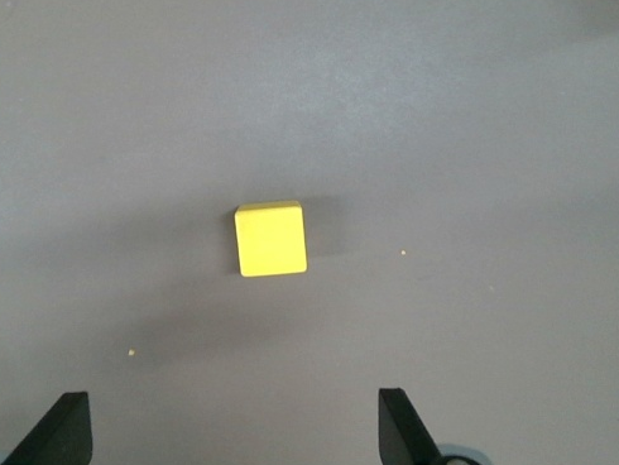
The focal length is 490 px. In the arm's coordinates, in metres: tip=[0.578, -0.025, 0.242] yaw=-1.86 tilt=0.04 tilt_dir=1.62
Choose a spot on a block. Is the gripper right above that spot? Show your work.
Block: at (272, 239)
Going straight down, the gripper lands at: (258, 267)
Error right in the image ~ 0.010 m
Error up in the image ~ 0.021 m
Image right, in the arm's axes = (cos(yaw), sin(yaw)) = (cos(-1.86), sin(-1.86)) = (-0.285, -0.958)
Image up, in the arm's axes = (-sin(yaw), cos(yaw)) = (0.958, -0.285)
Move = error right * image right + error up * image up = 0.010 * (-0.285, -0.958) + 0.021 * (0.958, -0.285) = (0.017, -0.016) m
Goal = tip + move = (0.578, -0.025) + (0.017, -0.016) = (0.595, -0.041) m
Distance to move = sqrt(0.017**2 + (-0.016)**2) = 0.023 m
Lined up (within 0.02 m)? 0.023 >= 0.02, so no
